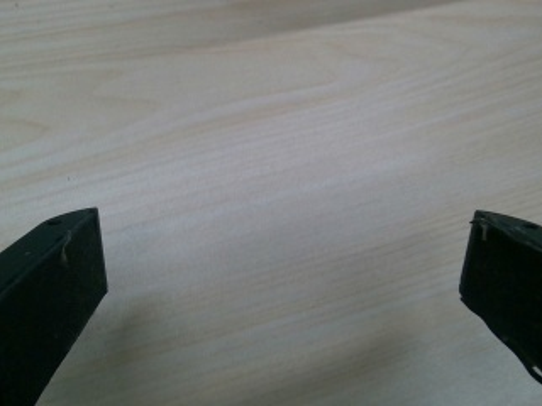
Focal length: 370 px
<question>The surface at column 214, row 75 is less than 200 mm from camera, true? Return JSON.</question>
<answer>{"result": true}</answer>
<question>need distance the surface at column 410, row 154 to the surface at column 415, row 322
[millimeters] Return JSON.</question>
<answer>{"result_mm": 61}</answer>
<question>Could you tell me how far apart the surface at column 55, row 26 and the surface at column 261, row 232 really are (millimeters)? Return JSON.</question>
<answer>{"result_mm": 132}</answer>
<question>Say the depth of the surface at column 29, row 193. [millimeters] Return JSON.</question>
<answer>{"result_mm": 116}</answer>
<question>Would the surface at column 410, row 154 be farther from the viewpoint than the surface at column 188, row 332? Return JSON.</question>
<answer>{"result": true}</answer>
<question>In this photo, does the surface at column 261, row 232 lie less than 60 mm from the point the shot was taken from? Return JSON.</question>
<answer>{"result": false}</answer>
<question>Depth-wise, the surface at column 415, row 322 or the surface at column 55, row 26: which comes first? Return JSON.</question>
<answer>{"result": "surface at column 415, row 322"}</answer>
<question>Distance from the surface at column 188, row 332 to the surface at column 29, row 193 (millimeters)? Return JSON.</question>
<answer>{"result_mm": 70}</answer>
